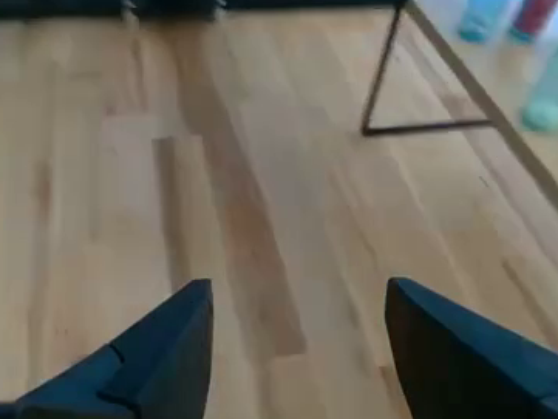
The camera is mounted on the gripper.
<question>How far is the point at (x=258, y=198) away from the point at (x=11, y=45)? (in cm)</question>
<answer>34.1 cm</answer>
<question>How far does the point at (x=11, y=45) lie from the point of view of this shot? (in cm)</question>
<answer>53.8 cm</answer>
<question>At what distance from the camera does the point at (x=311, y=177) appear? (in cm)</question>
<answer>45.9 cm</answer>
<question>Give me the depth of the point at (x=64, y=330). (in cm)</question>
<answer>33.5 cm</answer>
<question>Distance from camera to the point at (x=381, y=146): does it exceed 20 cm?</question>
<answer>yes</answer>
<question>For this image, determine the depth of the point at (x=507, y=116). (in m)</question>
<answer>0.302 m</answer>
